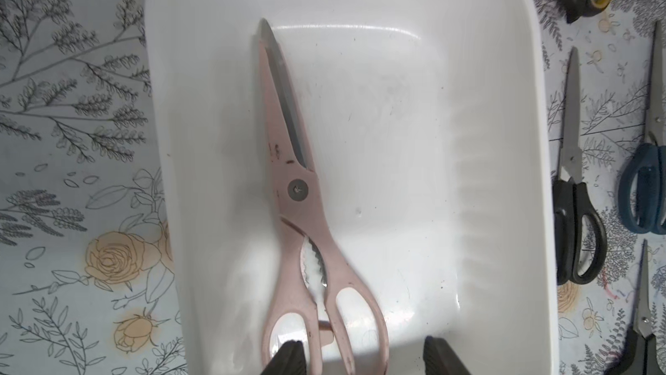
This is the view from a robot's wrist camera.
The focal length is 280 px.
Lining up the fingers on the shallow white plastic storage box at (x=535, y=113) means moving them 86 millimeters right and 58 millimeters up.
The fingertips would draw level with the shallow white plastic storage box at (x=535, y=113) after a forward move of 77 millimeters.
